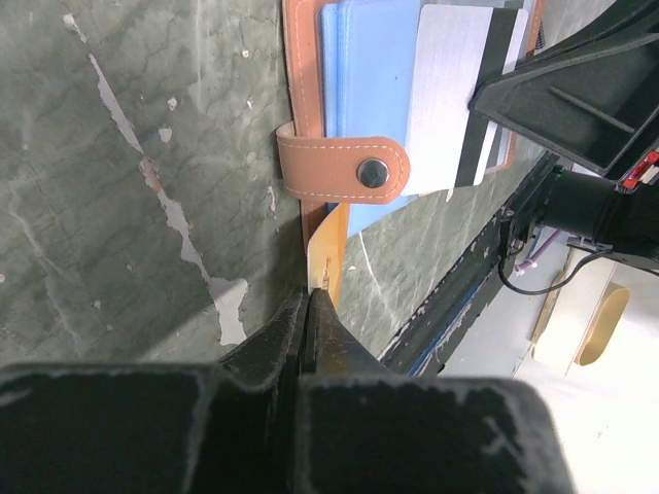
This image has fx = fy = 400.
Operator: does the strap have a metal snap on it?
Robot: Yes, there's a round metal snap on the strap.
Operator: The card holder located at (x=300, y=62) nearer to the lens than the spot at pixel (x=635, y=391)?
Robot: yes
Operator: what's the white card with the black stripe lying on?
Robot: the blue part of the card holder
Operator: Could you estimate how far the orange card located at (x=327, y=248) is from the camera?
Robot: 16.2 cm
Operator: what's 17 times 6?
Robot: 17 times 6 is 102.
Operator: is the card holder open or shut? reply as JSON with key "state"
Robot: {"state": "open"}
